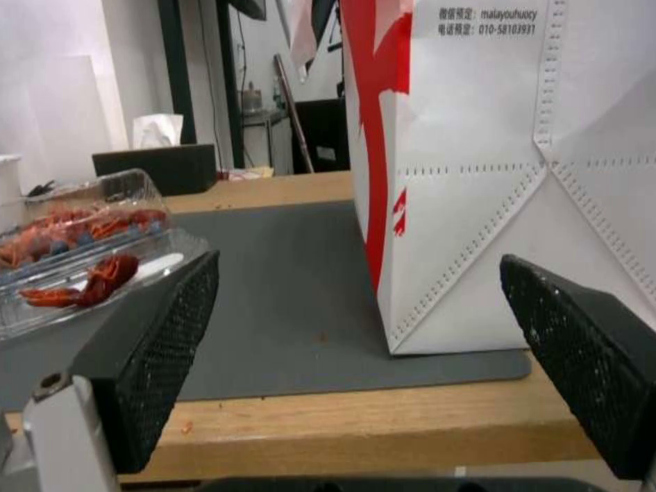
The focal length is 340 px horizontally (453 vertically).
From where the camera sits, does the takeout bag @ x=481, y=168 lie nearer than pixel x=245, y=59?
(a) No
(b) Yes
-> b
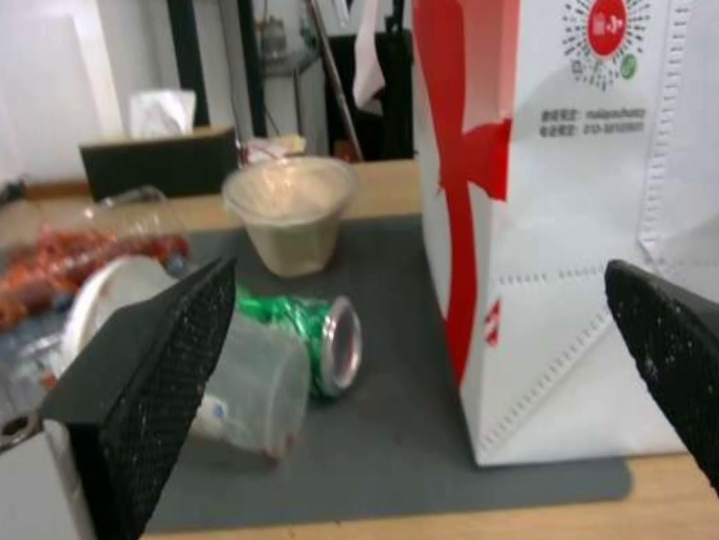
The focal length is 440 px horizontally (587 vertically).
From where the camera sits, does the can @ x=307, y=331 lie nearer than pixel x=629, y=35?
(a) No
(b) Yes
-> a
